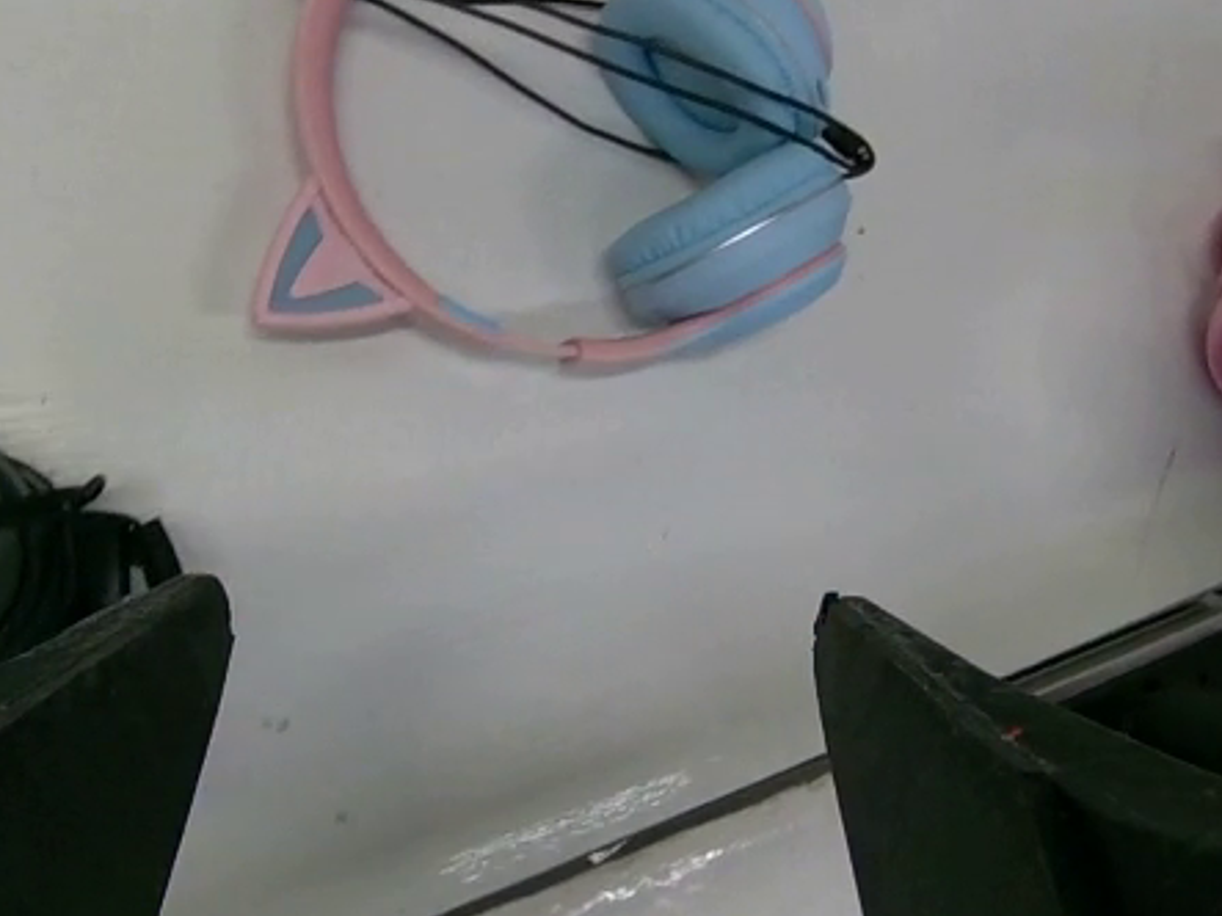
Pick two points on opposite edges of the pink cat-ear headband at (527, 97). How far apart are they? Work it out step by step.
Actual size ≈ 19.6 cm
Opposite edges: (297, 74), (851, 131)
Size in the image = √((851 − 297)² + (131 − 74)²) = 557 px
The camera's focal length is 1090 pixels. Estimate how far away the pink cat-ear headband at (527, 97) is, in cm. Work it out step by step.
Distance from the camera = focal length × actual size ÷ size in the image = 1090 × 19.6 ÷ 557 = 38.4 cm
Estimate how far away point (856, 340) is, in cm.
48.0
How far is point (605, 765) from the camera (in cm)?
41.6
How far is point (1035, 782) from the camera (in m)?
0.082
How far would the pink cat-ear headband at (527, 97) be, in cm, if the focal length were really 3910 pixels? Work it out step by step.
Distance from the camera = focal length × actual size ÷ size in the image = 3910 × 19.6 ÷ 557 = 137.6 cm
